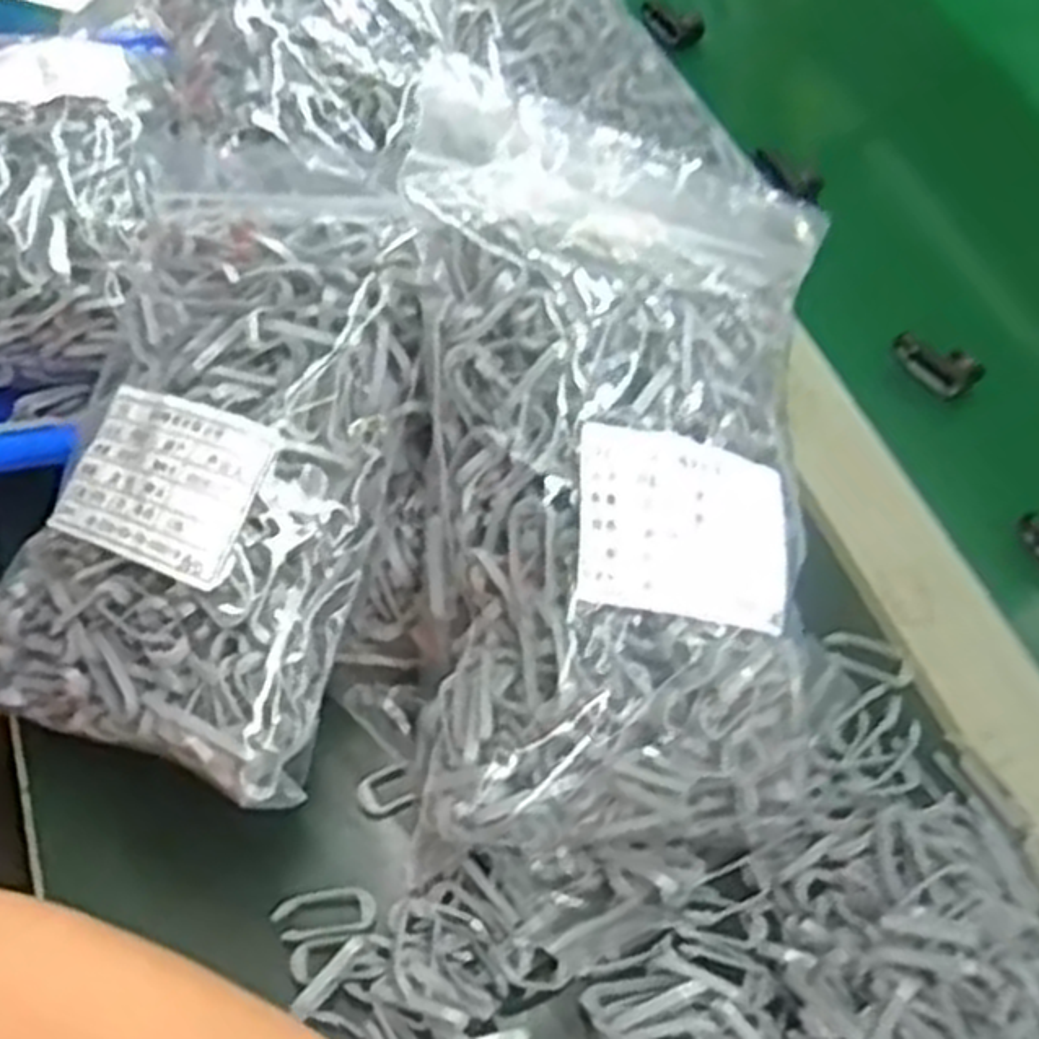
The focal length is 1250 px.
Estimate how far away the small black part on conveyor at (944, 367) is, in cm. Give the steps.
Endpoints: (896, 336), (972, 388)
True size ≈ 3.9 cm
Apparent size = √((972 - 896)² + (388 - 336)²) = 92 px
Distance from the camera = focal length · true size / apparent size = 1250 · 3.9 / 92 = 53.0 cm
